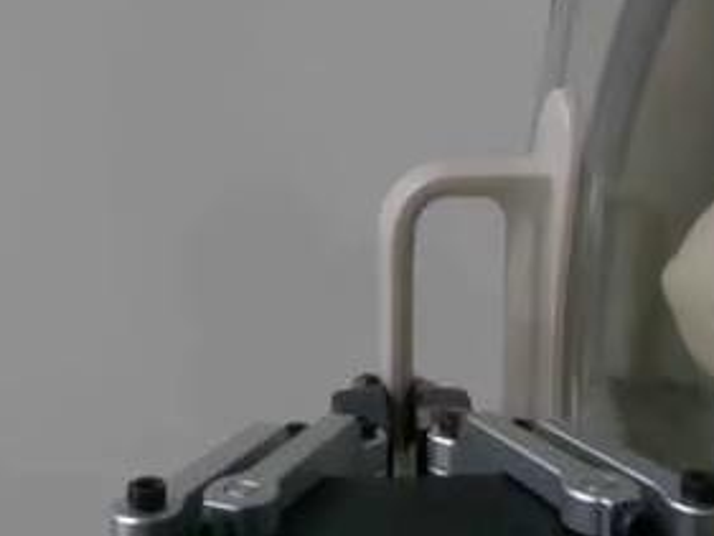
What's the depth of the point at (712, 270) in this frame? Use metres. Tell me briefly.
Measured from the camera, the point at (712, 270) is 0.287 m away.
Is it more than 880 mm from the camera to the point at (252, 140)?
No.
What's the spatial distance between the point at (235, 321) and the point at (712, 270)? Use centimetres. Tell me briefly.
distance from the point at (235, 321) to the point at (712, 270) is roughly 35.5 cm
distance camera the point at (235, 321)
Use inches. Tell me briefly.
In camera coordinates, the point at (235, 321) has a depth of 22.6 in.
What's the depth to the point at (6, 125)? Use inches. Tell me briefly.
From the viewpoint of this photo, the point at (6, 125) is 21.5 in away.
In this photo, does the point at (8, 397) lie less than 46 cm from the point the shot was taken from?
No.
